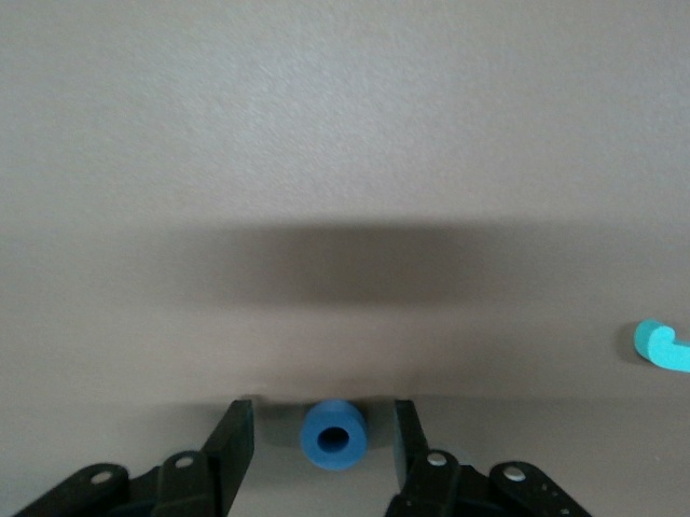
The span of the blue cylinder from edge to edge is 24 millimeters.
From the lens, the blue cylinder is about 159 millimeters away.
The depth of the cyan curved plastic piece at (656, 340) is 151 millimeters.
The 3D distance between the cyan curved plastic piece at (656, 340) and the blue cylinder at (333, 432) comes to 123 millimeters.
